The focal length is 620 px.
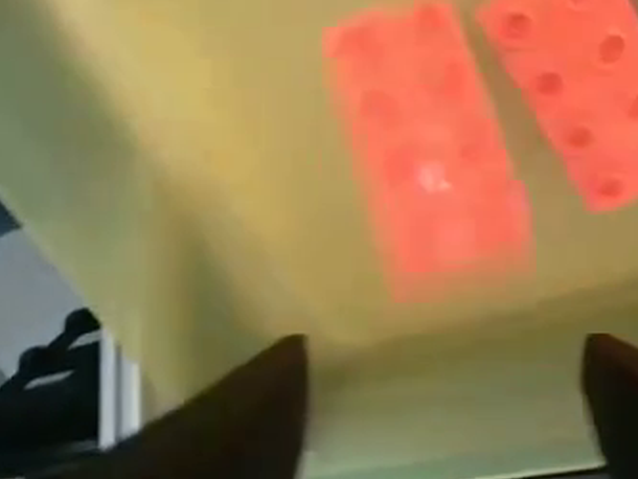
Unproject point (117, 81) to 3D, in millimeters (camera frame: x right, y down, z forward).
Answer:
(-66, -53, 217)

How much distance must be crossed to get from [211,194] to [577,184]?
4.95 inches

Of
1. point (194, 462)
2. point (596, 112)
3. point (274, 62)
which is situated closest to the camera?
point (194, 462)

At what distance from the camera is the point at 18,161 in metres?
0.182

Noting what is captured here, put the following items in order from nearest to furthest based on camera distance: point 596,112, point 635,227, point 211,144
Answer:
point 596,112, point 635,227, point 211,144

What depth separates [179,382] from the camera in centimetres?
20.5

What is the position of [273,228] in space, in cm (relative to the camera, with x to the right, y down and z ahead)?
(-1.6, -0.4, 23.1)

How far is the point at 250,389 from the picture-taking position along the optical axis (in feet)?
0.269

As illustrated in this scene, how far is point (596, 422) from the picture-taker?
9.4 centimetres

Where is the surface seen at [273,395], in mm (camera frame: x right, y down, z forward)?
(-6, 21, 82)

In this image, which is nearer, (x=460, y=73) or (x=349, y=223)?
(x=460, y=73)

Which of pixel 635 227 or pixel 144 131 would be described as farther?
pixel 144 131

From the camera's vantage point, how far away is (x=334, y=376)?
0.239 metres

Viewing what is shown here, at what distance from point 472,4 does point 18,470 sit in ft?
1.133

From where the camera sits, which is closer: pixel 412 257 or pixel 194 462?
pixel 194 462

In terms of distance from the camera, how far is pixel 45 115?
0.621 feet

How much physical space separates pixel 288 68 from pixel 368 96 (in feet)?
0.097

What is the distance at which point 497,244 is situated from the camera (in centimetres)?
19.5

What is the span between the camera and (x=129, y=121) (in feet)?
0.705

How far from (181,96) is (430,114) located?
3.46 inches

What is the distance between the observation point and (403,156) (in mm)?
193

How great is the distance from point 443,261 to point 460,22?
78 millimetres

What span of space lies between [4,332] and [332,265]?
3.983 ft
